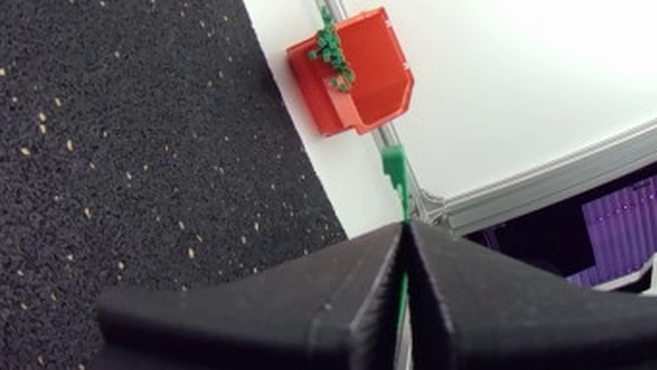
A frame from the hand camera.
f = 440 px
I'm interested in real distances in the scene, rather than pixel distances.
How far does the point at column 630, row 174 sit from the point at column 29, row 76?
2892 mm
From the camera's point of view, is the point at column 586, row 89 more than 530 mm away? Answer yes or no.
yes
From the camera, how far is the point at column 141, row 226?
255 mm
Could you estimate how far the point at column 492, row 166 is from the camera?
859 mm
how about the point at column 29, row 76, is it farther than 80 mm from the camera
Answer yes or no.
yes
